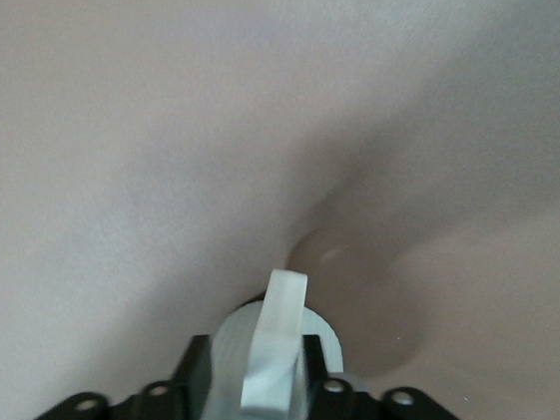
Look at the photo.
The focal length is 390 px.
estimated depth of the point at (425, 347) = 0.221 metres
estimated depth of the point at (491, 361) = 0.218 metres
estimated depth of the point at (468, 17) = 0.163 metres
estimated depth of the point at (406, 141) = 0.184 metres
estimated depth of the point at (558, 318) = 0.203 metres
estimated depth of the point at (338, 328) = 0.223 metres
